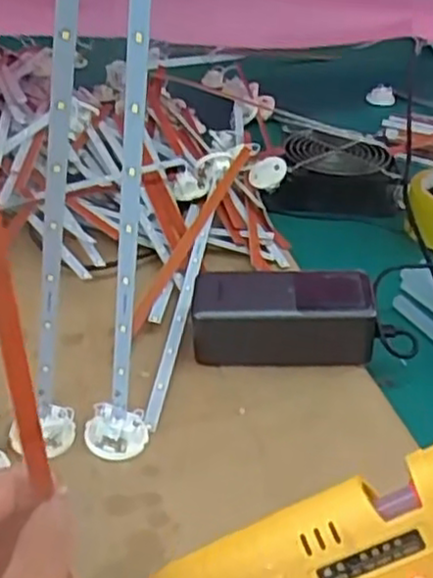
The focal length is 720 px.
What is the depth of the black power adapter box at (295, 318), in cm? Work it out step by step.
Endpoints: (191, 318), (377, 318)
Physical span ≈ 13.4 cm
Span in pixels = 377 − 191 = 186 px
Depth = focal length × physical span / span in pixels = 720 × 13.4 / 186 = 51.9 cm
